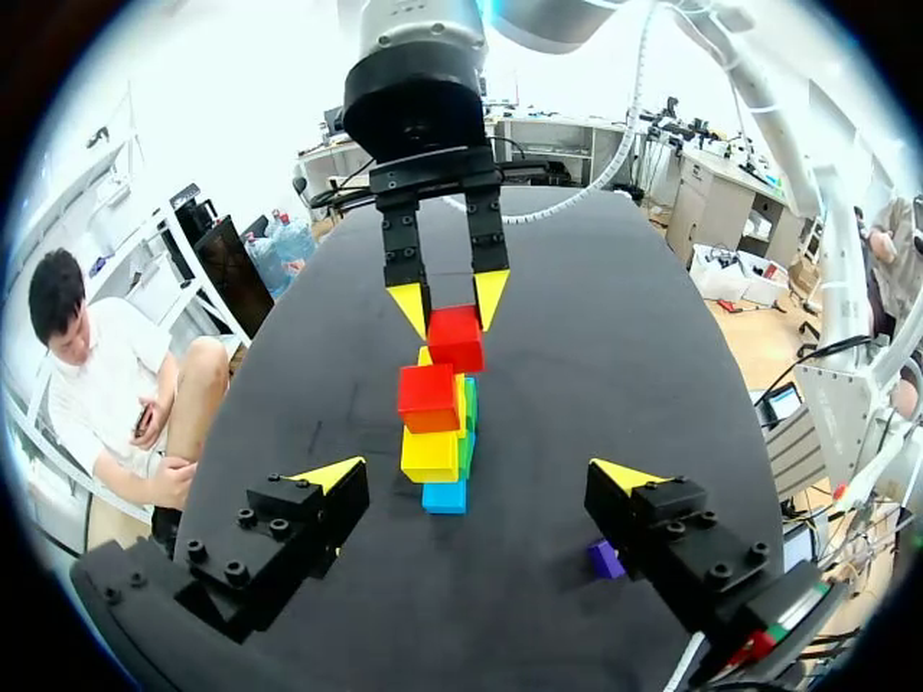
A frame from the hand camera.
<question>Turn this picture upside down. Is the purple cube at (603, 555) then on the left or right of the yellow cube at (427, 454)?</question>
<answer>Left</answer>
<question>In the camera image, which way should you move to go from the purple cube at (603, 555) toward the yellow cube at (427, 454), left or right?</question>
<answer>Left</answer>
